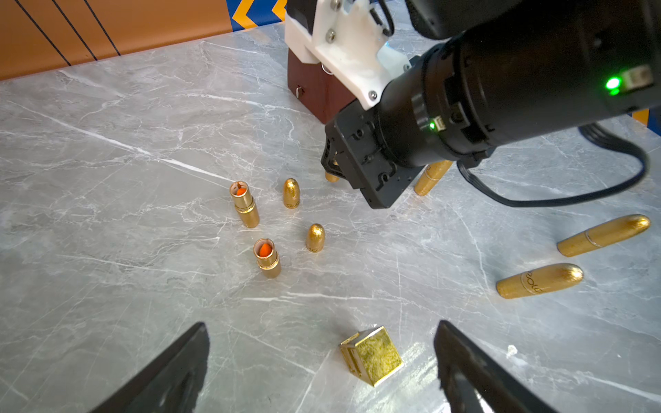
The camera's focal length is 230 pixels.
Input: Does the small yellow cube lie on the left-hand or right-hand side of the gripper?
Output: right
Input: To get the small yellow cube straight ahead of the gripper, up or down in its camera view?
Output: down
